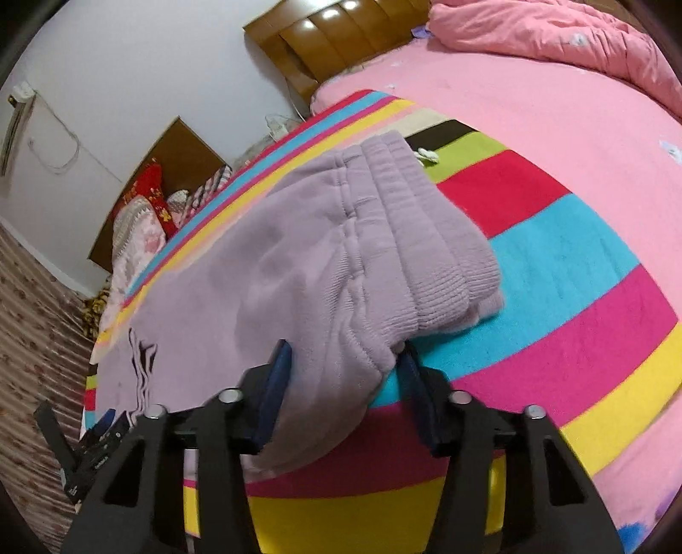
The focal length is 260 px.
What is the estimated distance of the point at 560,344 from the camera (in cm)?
8.2

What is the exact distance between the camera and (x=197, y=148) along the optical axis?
4.147ft

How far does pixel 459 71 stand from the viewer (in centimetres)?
48.1

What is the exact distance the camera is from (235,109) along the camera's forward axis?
1194mm

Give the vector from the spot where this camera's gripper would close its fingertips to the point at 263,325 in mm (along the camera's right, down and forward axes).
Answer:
(-47, -12, 15)

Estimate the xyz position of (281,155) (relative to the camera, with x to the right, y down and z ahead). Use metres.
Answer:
(-0.097, -0.203, 0.375)

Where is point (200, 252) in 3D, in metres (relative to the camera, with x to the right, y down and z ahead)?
(-0.199, -0.044, 0.329)

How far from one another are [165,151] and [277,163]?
1.43m

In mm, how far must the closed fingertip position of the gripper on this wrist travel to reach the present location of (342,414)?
35

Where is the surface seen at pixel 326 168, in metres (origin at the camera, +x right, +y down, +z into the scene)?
(-0.011, -0.081, 0.172)

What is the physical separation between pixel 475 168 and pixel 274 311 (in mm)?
167

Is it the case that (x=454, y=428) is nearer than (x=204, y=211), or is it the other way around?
(x=454, y=428)

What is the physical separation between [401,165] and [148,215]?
141.6cm

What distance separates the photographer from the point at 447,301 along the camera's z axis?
0.09m

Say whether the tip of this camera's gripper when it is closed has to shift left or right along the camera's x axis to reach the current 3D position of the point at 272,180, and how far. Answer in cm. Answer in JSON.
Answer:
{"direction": "left", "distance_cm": 9.5}

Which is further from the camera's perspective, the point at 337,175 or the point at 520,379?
the point at 337,175

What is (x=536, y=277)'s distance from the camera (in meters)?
0.10

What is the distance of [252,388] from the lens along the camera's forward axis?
0.08m

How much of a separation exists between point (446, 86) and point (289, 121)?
101.9cm

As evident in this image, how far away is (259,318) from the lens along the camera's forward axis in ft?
0.48

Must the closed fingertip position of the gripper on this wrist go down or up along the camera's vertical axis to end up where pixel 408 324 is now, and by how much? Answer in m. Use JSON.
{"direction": "up", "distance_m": 0.021}

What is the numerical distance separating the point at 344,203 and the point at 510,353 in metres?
0.12

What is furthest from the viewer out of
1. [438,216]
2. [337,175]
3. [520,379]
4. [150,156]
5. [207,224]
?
[150,156]

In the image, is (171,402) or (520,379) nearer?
(520,379)

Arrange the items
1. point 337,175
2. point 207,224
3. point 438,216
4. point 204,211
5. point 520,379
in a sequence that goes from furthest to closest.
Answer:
1. point 204,211
2. point 207,224
3. point 337,175
4. point 438,216
5. point 520,379

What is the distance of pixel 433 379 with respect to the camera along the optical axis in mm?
83

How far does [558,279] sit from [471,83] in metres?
0.59
